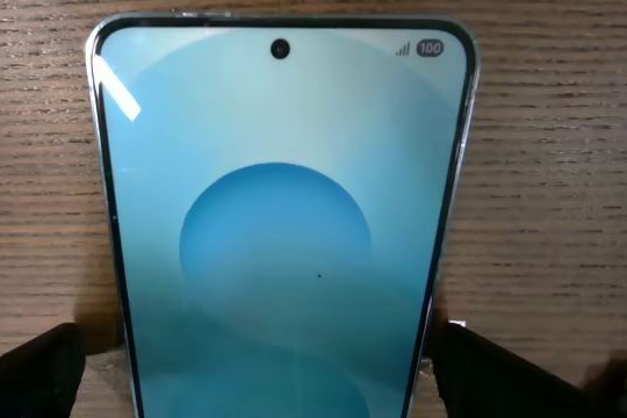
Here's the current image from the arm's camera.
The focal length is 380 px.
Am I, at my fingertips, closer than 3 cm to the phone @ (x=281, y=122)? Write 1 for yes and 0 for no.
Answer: 0
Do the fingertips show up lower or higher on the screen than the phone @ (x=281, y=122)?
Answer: lower
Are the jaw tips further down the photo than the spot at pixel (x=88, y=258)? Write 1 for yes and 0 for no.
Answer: 1
